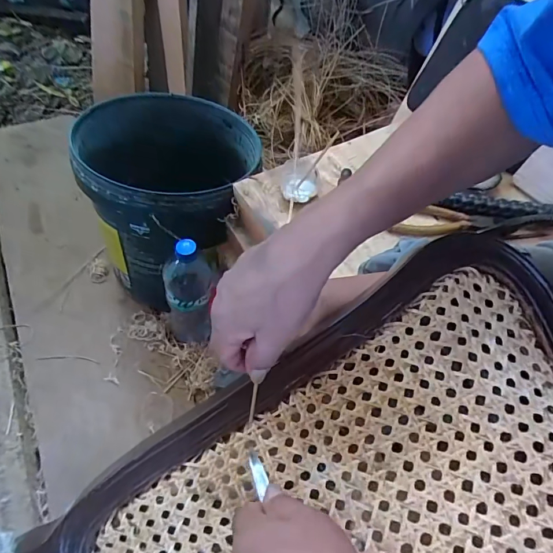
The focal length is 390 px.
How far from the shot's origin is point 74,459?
66.2cm

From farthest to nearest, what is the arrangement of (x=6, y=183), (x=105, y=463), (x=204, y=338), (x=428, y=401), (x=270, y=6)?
1. (x=270, y=6)
2. (x=6, y=183)
3. (x=204, y=338)
4. (x=105, y=463)
5. (x=428, y=401)

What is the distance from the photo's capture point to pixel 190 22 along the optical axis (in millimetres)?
1149

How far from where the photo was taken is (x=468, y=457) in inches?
11.33

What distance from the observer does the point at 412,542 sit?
0.28 meters

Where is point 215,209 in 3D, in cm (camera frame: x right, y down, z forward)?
(-9.4, -10.4, 60.2)

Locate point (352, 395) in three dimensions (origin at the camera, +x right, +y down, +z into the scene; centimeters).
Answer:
(6.2, 9.7, 32.0)

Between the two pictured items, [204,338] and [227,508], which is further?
[204,338]

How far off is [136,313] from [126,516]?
52.2 centimetres

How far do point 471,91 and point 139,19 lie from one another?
128.5cm

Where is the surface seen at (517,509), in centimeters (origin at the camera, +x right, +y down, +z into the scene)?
(16.6, 16.0, 26.9)

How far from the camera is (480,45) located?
0.28 m

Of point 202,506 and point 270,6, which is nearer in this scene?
point 202,506

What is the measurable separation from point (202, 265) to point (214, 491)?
16.82 inches

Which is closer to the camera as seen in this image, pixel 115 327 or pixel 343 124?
pixel 115 327

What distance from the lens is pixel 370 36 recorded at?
1.21 meters

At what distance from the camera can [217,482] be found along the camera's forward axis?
322 millimetres

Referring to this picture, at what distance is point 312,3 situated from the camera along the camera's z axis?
1.24 meters

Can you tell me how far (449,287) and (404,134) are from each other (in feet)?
0.43

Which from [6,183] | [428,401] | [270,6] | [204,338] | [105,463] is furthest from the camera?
[270,6]

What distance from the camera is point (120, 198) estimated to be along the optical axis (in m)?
0.57

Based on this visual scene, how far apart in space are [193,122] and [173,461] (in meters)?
0.62

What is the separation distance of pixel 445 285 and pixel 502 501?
0.524 ft
